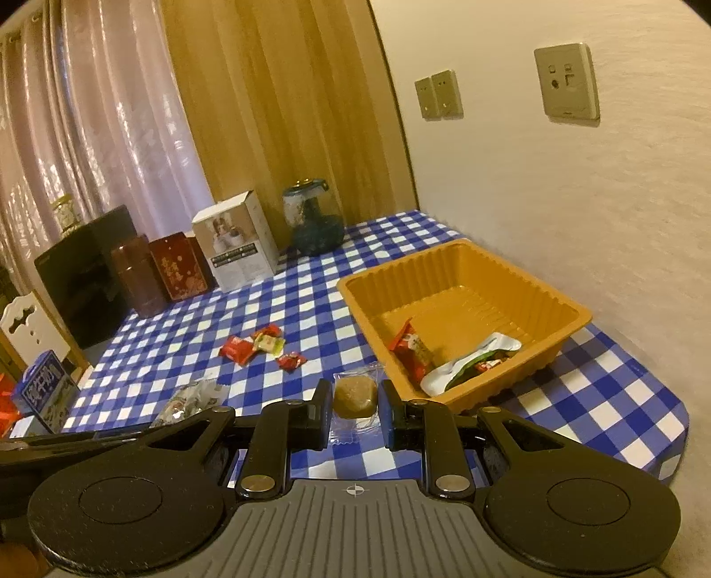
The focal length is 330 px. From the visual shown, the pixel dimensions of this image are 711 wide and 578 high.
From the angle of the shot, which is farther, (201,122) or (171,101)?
(171,101)

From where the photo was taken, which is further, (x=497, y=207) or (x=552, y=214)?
(x=497, y=207)

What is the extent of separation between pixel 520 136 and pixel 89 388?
879mm

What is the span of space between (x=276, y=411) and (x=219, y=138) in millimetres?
795

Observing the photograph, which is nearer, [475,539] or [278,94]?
[475,539]

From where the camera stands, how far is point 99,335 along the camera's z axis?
35.76 inches

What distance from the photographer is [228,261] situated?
0.693 meters

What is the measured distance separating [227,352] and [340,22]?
79.3 centimetres

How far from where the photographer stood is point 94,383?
518 mm

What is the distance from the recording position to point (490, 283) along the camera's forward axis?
1.423ft

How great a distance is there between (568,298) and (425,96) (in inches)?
19.84

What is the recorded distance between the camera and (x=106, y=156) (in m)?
1.249

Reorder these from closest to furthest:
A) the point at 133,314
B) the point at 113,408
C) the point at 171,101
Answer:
the point at 113,408, the point at 133,314, the point at 171,101

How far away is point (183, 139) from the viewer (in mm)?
1323

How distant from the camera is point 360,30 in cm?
61.2

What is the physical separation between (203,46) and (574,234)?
2.813 ft

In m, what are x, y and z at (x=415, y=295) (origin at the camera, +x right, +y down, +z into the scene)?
(0.092, -0.018, 0.495)

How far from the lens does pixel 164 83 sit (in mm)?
1160

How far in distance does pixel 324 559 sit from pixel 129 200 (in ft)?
6.307

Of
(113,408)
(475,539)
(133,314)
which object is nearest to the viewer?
(475,539)

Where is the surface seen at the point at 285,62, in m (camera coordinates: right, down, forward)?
(-0.162, -0.586, 0.624)

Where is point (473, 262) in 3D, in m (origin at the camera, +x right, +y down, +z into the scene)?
(0.176, -0.066, 0.463)

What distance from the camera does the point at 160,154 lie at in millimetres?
1345
